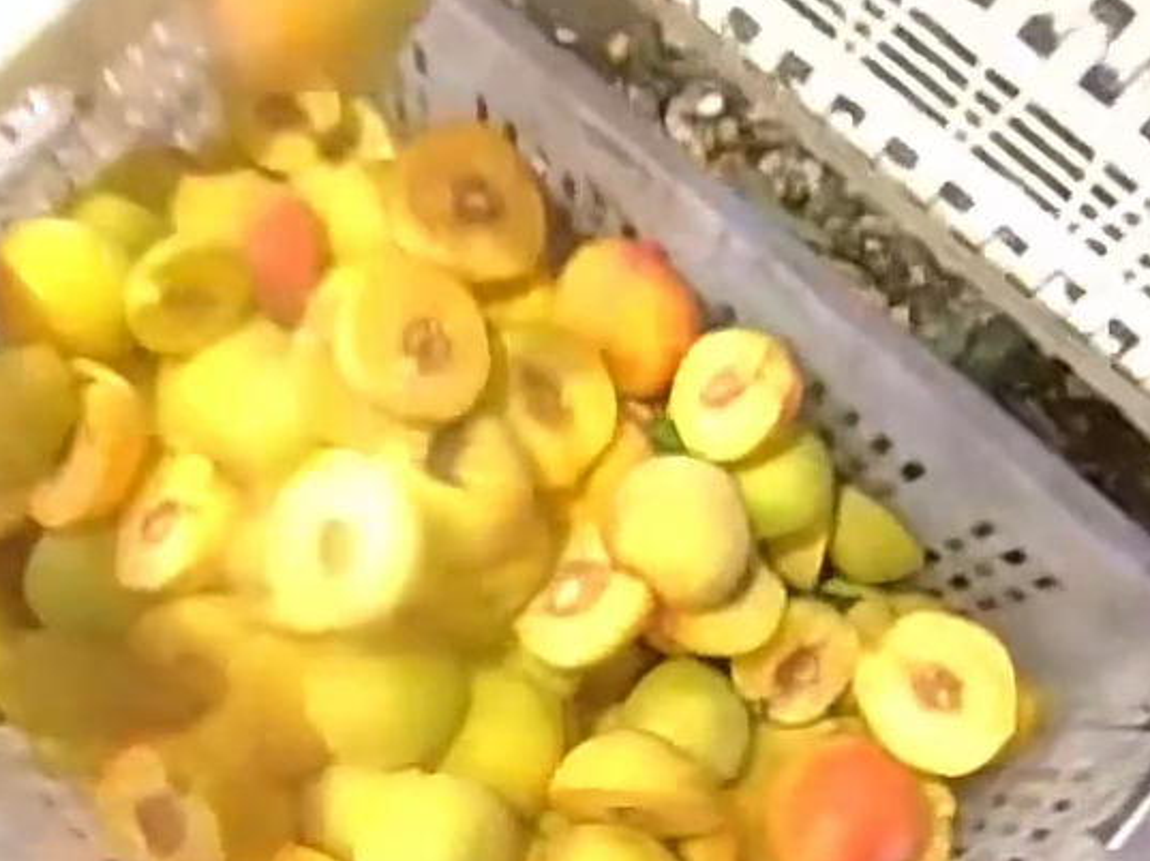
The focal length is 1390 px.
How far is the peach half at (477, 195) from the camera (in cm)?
59.1
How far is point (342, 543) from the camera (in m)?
0.485
